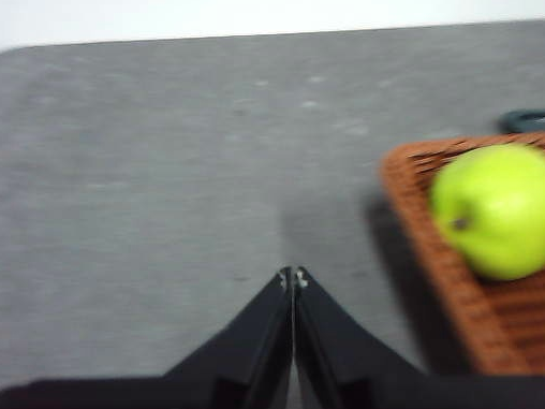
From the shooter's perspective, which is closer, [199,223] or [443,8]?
[199,223]

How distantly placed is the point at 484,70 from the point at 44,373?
1.850 ft

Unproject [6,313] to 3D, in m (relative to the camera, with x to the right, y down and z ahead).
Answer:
(-0.152, 0.063, 0.291)

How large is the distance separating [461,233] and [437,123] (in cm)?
25.7

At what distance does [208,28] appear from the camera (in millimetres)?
725

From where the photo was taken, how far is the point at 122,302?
295 millimetres

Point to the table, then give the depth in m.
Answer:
(158, 174), 0.412 m

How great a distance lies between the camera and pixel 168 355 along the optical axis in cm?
26.3

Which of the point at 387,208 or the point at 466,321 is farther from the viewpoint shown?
the point at 387,208

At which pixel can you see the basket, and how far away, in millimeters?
(521, 293), 271 millimeters

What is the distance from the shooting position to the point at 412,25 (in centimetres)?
75.2

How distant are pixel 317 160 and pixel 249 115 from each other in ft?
0.377

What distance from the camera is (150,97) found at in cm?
54.9

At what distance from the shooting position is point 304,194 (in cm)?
38.2

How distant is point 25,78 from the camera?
2.000 ft

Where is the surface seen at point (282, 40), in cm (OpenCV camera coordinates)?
(1.5, -24.4, 71.6)

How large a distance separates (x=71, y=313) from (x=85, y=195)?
4.94 inches

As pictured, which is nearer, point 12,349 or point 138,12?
point 12,349

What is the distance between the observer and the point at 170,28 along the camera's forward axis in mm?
719
